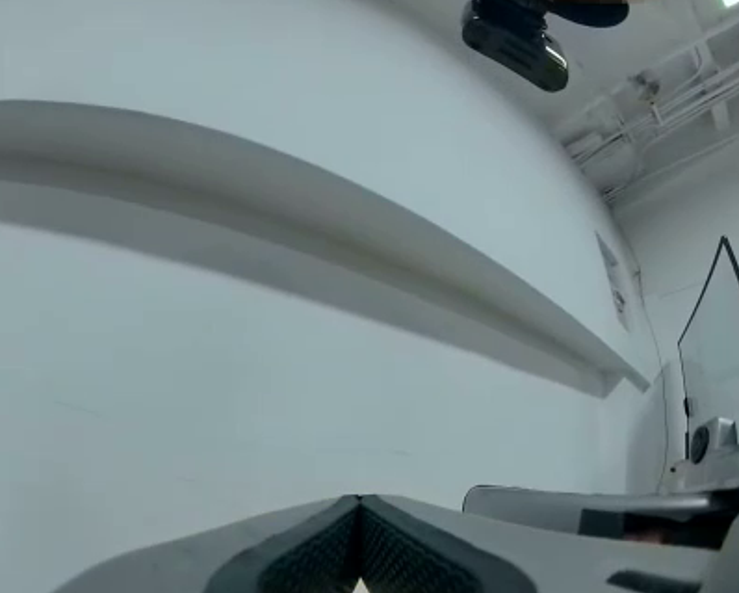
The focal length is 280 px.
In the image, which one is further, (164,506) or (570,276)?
(570,276)

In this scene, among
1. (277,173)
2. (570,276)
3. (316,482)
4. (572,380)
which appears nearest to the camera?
(316,482)

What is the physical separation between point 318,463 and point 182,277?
0.413m

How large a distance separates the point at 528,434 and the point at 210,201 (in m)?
1.061

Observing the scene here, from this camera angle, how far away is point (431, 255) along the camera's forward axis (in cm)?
65.3

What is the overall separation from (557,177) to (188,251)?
167.9 cm

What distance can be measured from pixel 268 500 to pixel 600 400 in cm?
161.1

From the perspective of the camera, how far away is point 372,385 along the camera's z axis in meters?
0.547

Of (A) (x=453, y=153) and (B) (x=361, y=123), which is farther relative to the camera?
(A) (x=453, y=153)

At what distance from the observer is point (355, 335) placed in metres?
0.572

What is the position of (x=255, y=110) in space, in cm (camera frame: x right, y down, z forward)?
(-19.2, -33.7, 44.9)

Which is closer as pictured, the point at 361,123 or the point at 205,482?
the point at 205,482

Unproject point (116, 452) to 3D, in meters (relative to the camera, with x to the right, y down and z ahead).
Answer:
(-0.385, 0.215, 0.283)

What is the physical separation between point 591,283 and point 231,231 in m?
1.317

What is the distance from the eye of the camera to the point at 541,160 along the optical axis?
1.266m

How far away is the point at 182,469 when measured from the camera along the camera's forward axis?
323 millimetres

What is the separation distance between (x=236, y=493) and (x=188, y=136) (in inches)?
23.23

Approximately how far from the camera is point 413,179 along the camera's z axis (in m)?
0.586

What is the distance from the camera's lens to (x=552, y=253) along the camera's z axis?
875 millimetres

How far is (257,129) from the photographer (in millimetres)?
432

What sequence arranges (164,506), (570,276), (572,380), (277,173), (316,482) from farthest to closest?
(572,380) > (570,276) > (277,173) > (316,482) > (164,506)

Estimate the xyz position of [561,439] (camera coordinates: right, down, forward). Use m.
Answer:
(0.746, 0.505, 0.857)

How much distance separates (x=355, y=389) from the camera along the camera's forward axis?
1.725 ft
